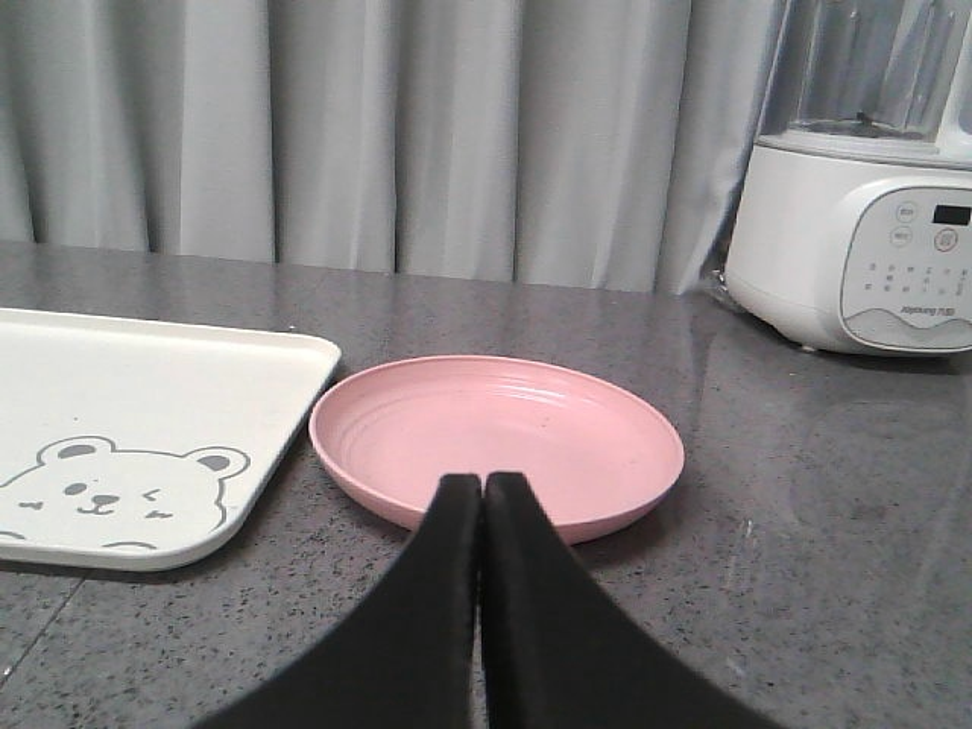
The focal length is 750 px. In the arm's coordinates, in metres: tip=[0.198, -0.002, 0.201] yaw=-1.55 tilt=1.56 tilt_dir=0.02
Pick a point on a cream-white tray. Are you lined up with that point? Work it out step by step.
Cream-white tray: pixel (146, 432)
Where the gripper would land if lowered straight down: below the image
Offset right in the image ≈ -0.169 m
Offset up in the image ≈ 0.267 m
Image right, in the arm's axes = (cos(yaw), sin(yaw)) = (cos(-1.55), sin(-1.55)) = (0.021, -1.000)
Image up, in the arm's axes = (-sin(yaw), cos(yaw)) = (1.000, 0.021)
Move = offset right * image right + offset up * image up = -0.169 * (0.021, -1.000) + 0.267 * (1.000, 0.021) = (0.263, 0.175) m
New position = tip + move = (0.198, -0.002) + (0.263, 0.175) = (0.461, 0.173) m
Length of the move = sqrt(0.263^2 + 0.175^2) = 0.316 m
Lined up (within 0.02 m)? 0.316 >= 0.02, so no
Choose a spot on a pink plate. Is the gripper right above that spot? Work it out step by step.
Pink plate: pixel (599, 454)
Where the gripper would land if lowered straight down: below the image
Offset right in the image ≈ 0.080 m
Offset up in the image ≈ 0.268 m
Image right, in the arm's axes = (cos(yaw), sin(yaw)) = (cos(-1.55), sin(-1.55)) = (0.021, -1.000)
Image up, in the arm's axes = (-sin(yaw), cos(yaw)) = (1.000, 0.021)
Move = offset right * image right + offset up * image up = 0.080 * (0.021, -1.000) + 0.268 * (1.000, 0.021) = (0.270, -0.074) m
New position = tip + move = (0.198, -0.002) + (0.270, -0.074) = (0.468, -0.076) m
Length of the move = sqrt(0.270^2 + (-0.074)^2) = 0.280 m
Lined up (within 0.02 m)? 0.280 >= 0.02, so no
